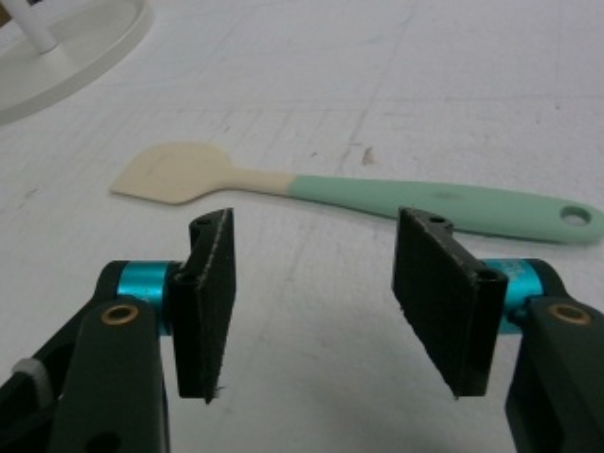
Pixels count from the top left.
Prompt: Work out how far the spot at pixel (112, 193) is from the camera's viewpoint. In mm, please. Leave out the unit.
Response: 211

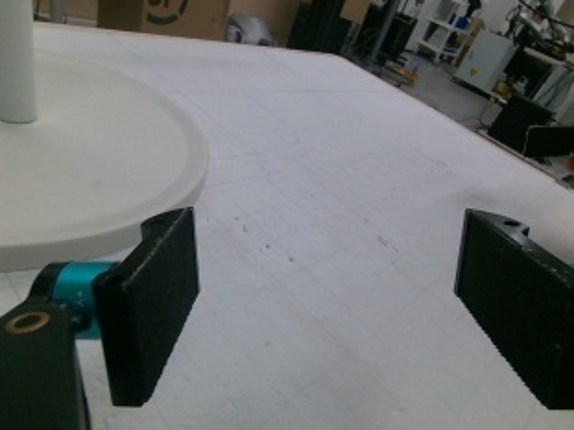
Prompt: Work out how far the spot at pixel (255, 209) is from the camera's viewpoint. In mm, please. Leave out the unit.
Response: 239

